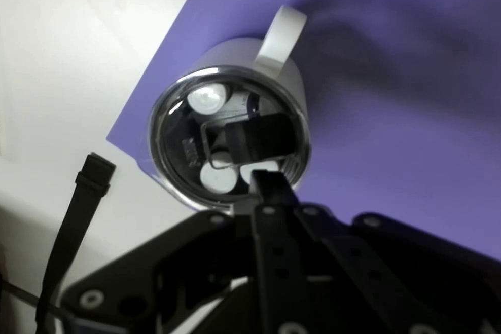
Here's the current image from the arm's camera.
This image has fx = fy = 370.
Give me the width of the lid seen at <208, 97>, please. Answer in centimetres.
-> 2.1 cm.
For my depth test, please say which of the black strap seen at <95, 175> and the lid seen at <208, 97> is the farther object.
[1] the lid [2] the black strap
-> [2] the black strap
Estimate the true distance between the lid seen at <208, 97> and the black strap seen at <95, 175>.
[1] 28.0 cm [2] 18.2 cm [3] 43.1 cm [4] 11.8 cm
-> [2] 18.2 cm
